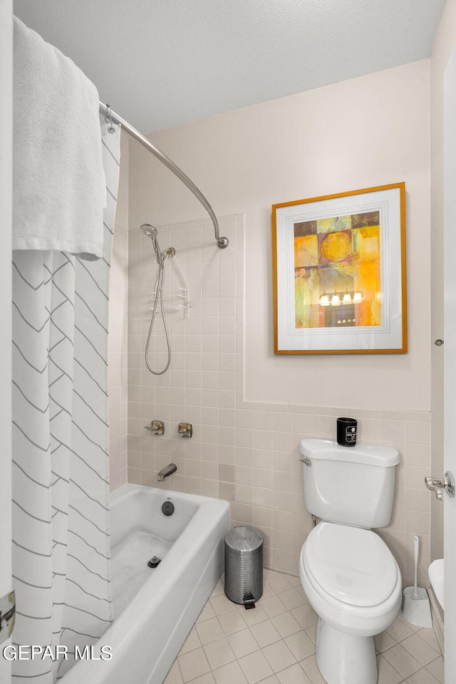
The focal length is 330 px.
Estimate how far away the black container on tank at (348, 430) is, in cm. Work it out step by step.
Edges: (346, 417), (346, 447)
Physical span ≈ 14.1 cm
Apparent span = 447 - 417 = 30 px
Depth = focal length × physical span / apparent span = 330 × 14.1 / 30 = 155.1 cm
